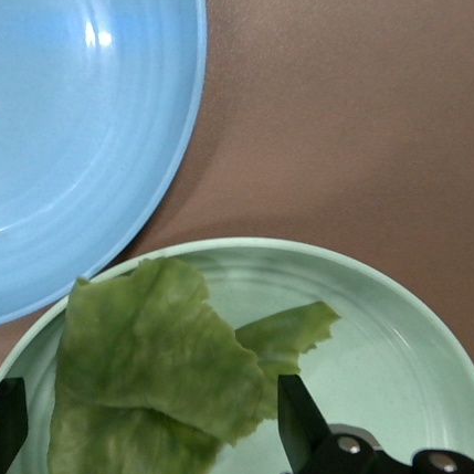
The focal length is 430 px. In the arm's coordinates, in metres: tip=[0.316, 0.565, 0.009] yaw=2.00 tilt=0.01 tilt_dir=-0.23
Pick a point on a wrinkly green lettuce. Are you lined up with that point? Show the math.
Wrinkly green lettuce: at (160, 385)
Spot straight below the gripper: (153, 381)
Error right in the picture: about 0.004 m
Error up in the picture: about 0.009 m
Picture right, in the arm's axes = (cos(yaw), sin(yaw)) = (cos(2.00), sin(2.00)) = (-0.416, 0.909)
Picture up, in the arm's axes = (-sin(yaw), cos(yaw)) = (-0.909, -0.416)
Move = error right * picture right + error up * picture up = 0.004 * (-0.416, 0.909) + 0.009 * (-0.909, -0.416) = (-0.010, 0.000) m
Goal = tip + move = (0.316, 0.565) + (-0.010, 0.000) = (0.306, 0.565) m
Distance to move = sqrt((-0.010)^2 + 0.000^2) = 0.010 m
Lined up (within 0.02 m)? 0.010 < 0.02, so yes
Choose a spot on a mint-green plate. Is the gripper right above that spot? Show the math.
Mint-green plate: at (393, 376)
Spot straight below the gripper: (153, 381)
Error right in the picture: about 0.092 m
Error up in the picture: about 0.002 m
Picture right, in the arm's axes = (cos(yaw), sin(yaw)) = (cos(2.00), sin(2.00)) = (-0.416, 0.909)
Picture up, in the arm's axes = (-sin(yaw), cos(yaw)) = (-0.909, -0.416)
Move = error right * picture right + error up * picture up = 0.092 * (-0.416, 0.909) + 0.002 * (-0.909, -0.416) = (-0.040, 0.083) m
Goal = tip + move = (0.316, 0.565) + (-0.040, 0.083) = (0.276, 0.648) m
Distance to move = sqrt((-0.040)^2 + 0.083^2) = 0.092 m
Lined up (within 0.02 m)? 0.092 >= 0.02, so no
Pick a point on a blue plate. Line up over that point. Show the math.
Blue plate: at (13, 99)
Spot straight below the gripper: (153, 381)
Error right in the picture: about -0.048 m
Error up in the picture: about 0.107 m
Picture right, in the arm's axes = (cos(yaw), sin(yaw)) = (cos(2.00), sin(2.00)) = (-0.416, 0.909)
Picture up, in the arm's axes = (-sin(yaw), cos(yaw)) = (-0.909, -0.416)
Move = error right * picture right + error up * picture up = -0.048 * (-0.416, 0.909) + 0.107 * (-0.909, -0.416) = (-0.077, -0.088) m
Goal = tip + move = (0.316, 0.565) + (-0.077, -0.088) = (0.239, 0.477) m
Distance to move = sqrt((-0.077)^2 + (-0.088)^2) = 0.117 m
Lined up to begin with (within 0.02 m)? 0.117 >= 0.02, so no
